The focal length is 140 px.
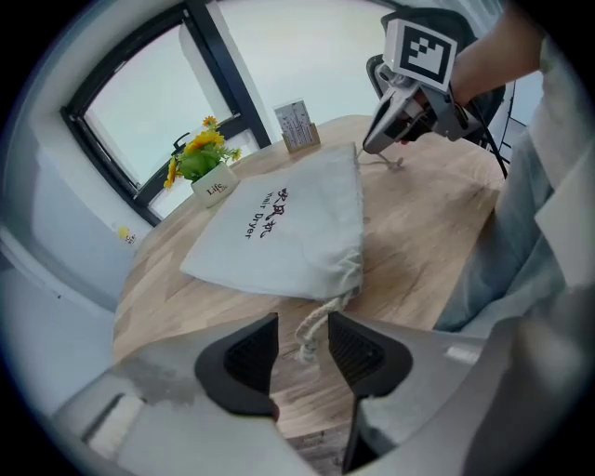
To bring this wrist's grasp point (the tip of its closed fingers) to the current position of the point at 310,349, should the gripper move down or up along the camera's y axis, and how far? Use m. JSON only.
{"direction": "down", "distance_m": 0.037}

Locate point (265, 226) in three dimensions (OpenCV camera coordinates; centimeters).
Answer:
(-5.1, -2.1, 19.8)

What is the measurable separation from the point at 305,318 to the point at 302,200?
0.150m

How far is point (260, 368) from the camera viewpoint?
0.225 feet

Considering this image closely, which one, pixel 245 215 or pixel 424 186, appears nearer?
pixel 424 186

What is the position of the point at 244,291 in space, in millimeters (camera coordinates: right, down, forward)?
(-65, 59, 150)

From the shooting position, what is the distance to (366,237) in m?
0.146

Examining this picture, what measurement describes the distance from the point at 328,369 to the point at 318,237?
123mm

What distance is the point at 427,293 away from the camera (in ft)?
0.308

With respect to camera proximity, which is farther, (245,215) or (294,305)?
(245,215)

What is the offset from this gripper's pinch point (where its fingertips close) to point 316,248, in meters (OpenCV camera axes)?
(0.008, -0.045, 0.031)

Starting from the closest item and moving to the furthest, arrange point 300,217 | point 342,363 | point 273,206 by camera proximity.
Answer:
point 342,363, point 300,217, point 273,206

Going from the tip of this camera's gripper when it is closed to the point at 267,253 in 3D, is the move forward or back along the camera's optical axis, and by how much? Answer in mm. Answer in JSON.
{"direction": "forward", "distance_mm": 58}

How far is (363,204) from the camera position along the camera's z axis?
0.571 feet

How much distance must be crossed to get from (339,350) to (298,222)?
14.1cm

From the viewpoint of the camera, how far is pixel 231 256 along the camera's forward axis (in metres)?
0.187

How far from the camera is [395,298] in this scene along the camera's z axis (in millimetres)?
102

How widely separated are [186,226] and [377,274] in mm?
458

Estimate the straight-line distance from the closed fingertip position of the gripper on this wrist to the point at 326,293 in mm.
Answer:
24

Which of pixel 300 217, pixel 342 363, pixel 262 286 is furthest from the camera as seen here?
pixel 300 217

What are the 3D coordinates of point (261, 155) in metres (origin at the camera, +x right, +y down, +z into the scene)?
(-0.148, -0.326, 0.477)

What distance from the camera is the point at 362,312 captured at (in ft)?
0.347

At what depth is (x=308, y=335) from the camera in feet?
0.341

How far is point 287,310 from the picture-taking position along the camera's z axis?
0.125 metres

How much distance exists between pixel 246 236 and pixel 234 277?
64 mm

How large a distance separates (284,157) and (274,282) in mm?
377

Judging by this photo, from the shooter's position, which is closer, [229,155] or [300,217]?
[300,217]
